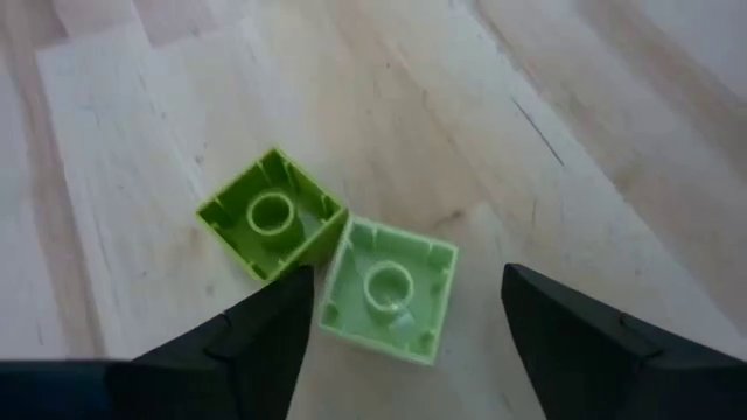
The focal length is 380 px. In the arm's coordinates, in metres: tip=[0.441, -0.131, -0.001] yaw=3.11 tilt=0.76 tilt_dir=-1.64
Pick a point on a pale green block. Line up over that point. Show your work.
Pale green block: at (386, 288)
Spot straight below the gripper: (411, 279)
Offset right in the picture ≈ -0.007 m
Offset up in the picture ≈ -0.004 m
Picture right, in the arm's axes = (cos(yaw), sin(yaw)) = (cos(3.11), sin(3.11)) = (-1.000, 0.032)
Picture up, in the arm's axes = (-sin(yaw), cos(yaw)) = (-0.032, -1.000)
Move = offset right × picture right + offset up × picture up = -0.007 × (-1.000, 0.032) + (-0.004) × (-0.032, -1.000) = (0.007, 0.004) m
Target = tip + move = (0.441, -0.131) + (0.007, 0.004) = (0.448, -0.127) m
Distance to move = √(0.007² + 0.004²) = 0.008 m
Lined up before the move (within 0.02 m)? 0.008 < 0.02, so yes
